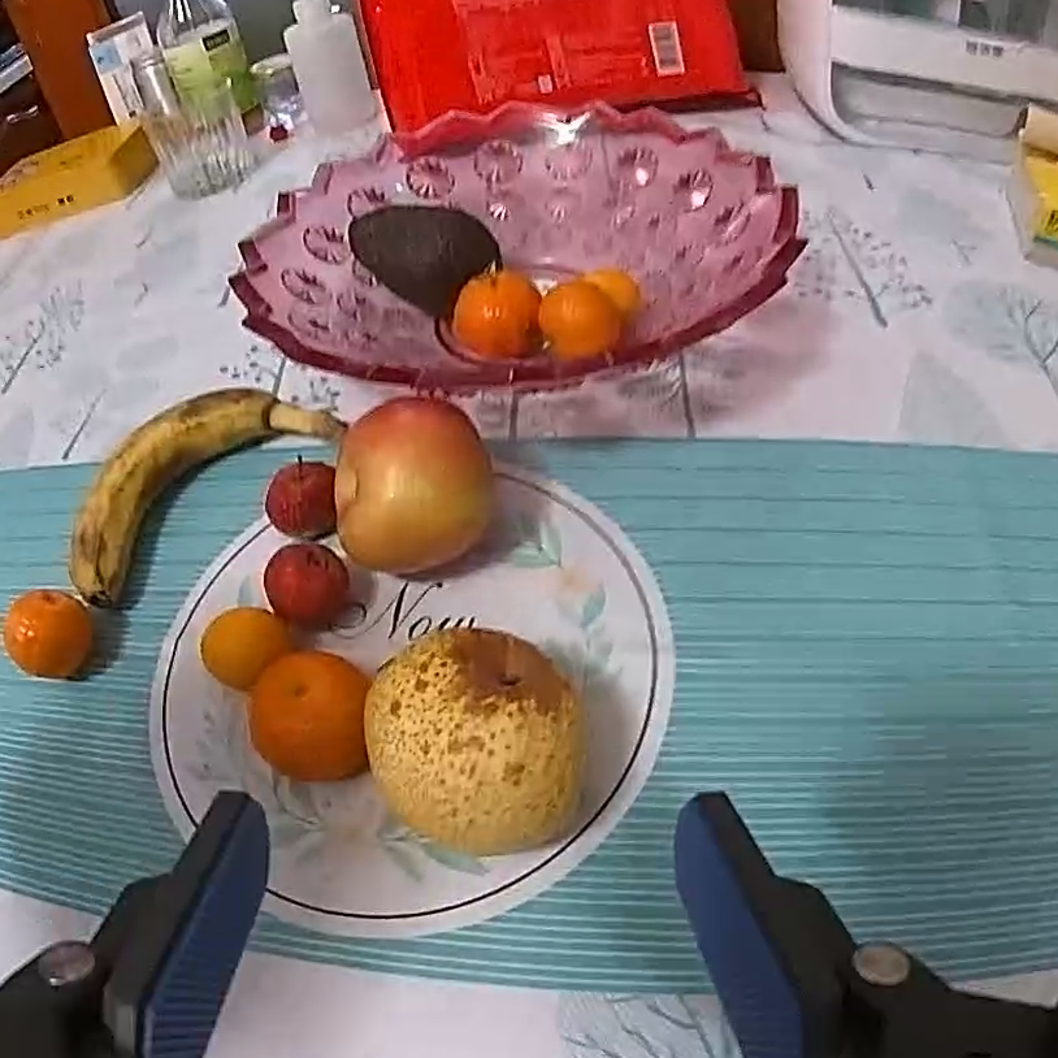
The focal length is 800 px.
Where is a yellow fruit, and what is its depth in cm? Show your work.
Position in the image: (247, 637)
Edges: (211, 675), (273, 612)
Apparent span = √((273 − 211)² + (675 − 612)²) = 88 px
True span ≈ 3.3 cm
Distance from the camera = focal length × true span ÷ apparent span = 800 × 3.3 ÷ 88 = 30.0 cm
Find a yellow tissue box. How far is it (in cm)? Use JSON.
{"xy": [95, 168], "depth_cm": 59.1}
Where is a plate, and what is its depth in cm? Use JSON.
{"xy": [558, 573], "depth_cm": 30.7}
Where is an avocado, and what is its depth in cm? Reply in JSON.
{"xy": [420, 251], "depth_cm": 36.7}
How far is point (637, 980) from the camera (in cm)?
21.8
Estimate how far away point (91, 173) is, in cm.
59.4
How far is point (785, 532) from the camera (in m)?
0.300
